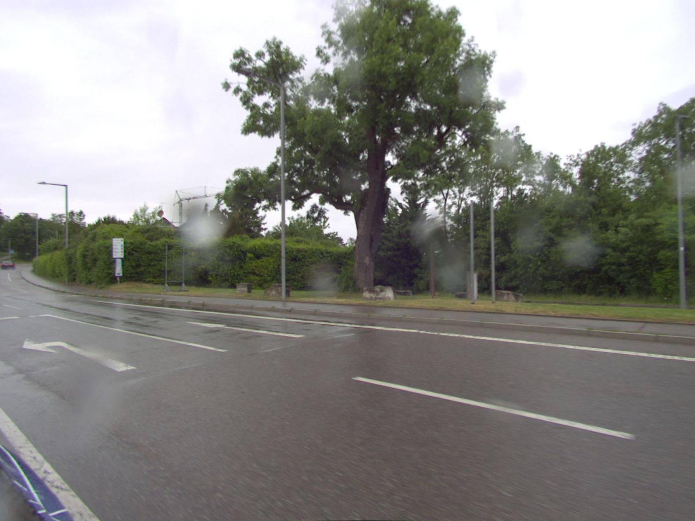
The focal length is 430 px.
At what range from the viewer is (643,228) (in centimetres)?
2050

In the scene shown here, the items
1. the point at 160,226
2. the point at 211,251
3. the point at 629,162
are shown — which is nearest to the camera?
the point at 211,251

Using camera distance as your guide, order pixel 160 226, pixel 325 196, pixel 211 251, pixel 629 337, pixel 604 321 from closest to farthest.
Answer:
pixel 629 337 → pixel 604 321 → pixel 325 196 → pixel 211 251 → pixel 160 226

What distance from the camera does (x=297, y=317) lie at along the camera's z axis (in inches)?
490

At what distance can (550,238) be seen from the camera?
27.3 meters

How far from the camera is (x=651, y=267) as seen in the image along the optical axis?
20519mm

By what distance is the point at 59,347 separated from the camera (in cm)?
853

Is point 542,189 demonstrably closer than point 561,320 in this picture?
No

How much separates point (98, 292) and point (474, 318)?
86.2ft

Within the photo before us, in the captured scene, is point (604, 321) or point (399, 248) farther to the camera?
point (399, 248)

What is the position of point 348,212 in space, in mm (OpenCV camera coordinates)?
(64, -2366, 21915)

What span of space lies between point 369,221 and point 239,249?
52.1 feet

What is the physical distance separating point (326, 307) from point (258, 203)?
7928 millimetres

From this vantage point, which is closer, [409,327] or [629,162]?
[409,327]

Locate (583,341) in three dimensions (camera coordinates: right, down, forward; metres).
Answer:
(4.29, 1.43, 7.71)

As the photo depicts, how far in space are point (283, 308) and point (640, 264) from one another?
1846cm

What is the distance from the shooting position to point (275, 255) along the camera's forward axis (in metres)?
32.6

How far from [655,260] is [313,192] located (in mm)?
16829

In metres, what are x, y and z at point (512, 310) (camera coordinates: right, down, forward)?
(4.18, 1.23, 10.79)

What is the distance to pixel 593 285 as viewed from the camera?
23696 millimetres

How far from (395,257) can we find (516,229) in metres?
13.2

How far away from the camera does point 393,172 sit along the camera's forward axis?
1733cm

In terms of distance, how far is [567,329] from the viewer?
8.26 m
